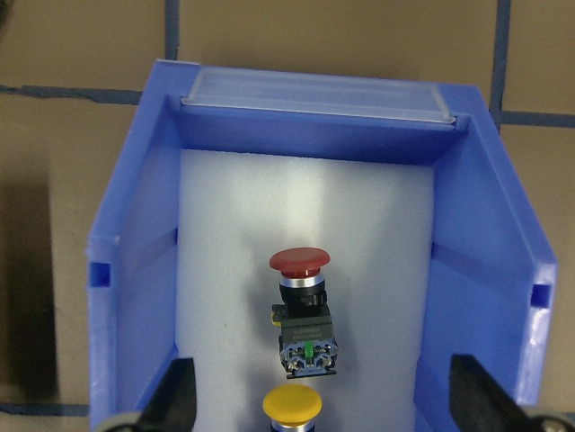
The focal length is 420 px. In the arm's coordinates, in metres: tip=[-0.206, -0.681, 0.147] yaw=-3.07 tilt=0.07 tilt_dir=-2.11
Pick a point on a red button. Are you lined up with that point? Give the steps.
Red button: pixel (298, 263)
Where the gripper would land: (302, 300)
Gap right in the image ≈ -0.001 m
Gap up in the image ≈ 0.024 m
Image right, in the arm's axes = (cos(yaw), sin(yaw)) = (cos(-3.07), sin(-3.07)) = (-0.997, -0.072)
Image up, in the arm's axes = (-sin(yaw), cos(yaw)) = (0.072, -0.997)
Move = gap right × image right + gap up × image up = -0.001 × (-0.997, -0.072) + 0.024 × (0.072, -0.997) = (0.003, -0.024) m
Goal = tip + move = (-0.206, -0.681) + (0.003, -0.024) = (-0.203, -0.705) m
Distance to move = √(0.003² + (-0.024)²) = 0.024 m
Lined up (within 0.02 m)? 0.024 ≥ 0.02, so no
